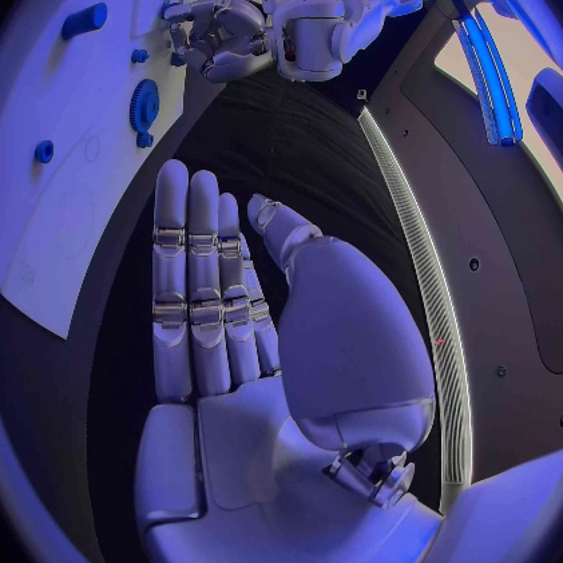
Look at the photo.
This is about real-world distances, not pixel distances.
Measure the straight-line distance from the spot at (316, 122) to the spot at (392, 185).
0.99 m.

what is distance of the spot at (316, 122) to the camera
1.52 m.

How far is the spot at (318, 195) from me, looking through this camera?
1.12 m.

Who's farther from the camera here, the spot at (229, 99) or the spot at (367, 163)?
The spot at (367, 163).

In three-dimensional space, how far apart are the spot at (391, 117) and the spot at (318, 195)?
1.82 m.

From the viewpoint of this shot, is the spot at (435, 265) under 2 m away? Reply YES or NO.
YES.

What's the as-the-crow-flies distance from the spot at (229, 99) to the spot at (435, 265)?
1.99 m.

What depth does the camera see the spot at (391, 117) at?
1.68 m.

